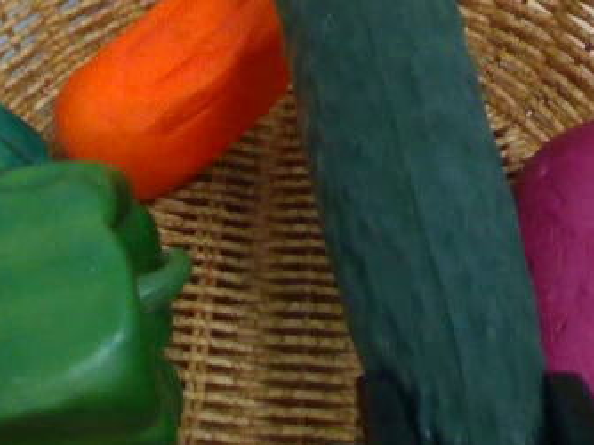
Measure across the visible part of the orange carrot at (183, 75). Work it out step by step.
True span: about 4.0 cm
Opposite edges: (137, 20), (235, 137)
Span in pixels = sqrt((235 - 137)^2 + (137 - 20)^2) = 153 px
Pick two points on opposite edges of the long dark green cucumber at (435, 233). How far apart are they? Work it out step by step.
True span: about 3.5 cm
Opposite edges: (329, 256), (516, 216)
Span in pixels = sqrt((516 - 329)^2 + (256 - 216)^2) = 191 px
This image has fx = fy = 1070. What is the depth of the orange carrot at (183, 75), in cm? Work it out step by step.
Depth = focal length * true span / span in pixels = 1070 * 4.0 / 153 = 28.0 cm
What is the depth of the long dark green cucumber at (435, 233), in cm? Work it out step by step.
Depth = focal length * true span / span in pixels = 1070 * 3.5 / 191 = 19.6 cm
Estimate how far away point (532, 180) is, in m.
0.27
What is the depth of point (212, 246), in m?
0.31
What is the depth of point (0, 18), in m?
0.31
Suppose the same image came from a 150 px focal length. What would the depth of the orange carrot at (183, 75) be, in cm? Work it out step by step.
Depth = focal length * true span / span in pixels = 150 * 4.0 / 153 = 3.9 cm
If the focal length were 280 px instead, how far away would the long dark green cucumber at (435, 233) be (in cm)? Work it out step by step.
Depth = focal length * true span / span in pixels = 280 * 3.5 / 191 = 5.1 cm
